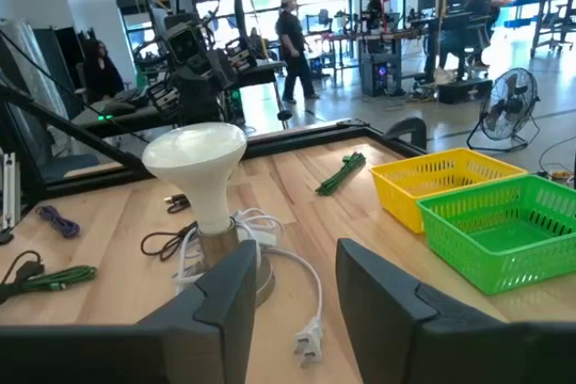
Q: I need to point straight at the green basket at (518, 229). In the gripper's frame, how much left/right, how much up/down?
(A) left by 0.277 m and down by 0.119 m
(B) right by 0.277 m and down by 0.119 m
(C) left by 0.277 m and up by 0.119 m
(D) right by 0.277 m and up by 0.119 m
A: B
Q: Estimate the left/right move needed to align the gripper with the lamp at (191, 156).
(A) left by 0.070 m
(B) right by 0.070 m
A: A
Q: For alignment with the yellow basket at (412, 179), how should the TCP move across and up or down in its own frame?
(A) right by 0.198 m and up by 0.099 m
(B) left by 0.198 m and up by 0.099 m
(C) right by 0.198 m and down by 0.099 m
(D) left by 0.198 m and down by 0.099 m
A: C
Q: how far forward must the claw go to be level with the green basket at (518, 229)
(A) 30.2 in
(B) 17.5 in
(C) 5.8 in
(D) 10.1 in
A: D
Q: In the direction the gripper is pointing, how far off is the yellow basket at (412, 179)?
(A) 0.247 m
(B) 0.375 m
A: B
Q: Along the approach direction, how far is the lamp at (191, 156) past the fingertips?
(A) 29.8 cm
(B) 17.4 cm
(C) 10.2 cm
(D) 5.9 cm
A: B
